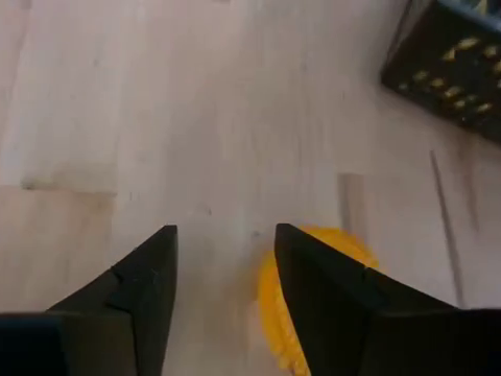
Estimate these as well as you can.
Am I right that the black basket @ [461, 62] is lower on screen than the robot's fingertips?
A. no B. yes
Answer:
A. no
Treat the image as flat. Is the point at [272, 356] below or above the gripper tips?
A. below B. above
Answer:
A. below
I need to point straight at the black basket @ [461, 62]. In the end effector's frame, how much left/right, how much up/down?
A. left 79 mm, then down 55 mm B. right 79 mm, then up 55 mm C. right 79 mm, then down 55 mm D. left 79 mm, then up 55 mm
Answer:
B. right 79 mm, then up 55 mm
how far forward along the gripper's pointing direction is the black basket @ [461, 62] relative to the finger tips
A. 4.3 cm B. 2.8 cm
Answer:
B. 2.8 cm
